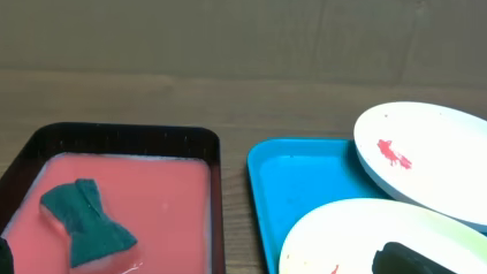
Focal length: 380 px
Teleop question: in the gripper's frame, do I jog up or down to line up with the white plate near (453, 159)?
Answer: The gripper should go down.
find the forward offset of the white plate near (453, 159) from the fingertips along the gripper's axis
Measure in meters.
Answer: That'd be 0.273 m.
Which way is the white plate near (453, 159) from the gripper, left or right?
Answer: The white plate near (453, 159)? right.
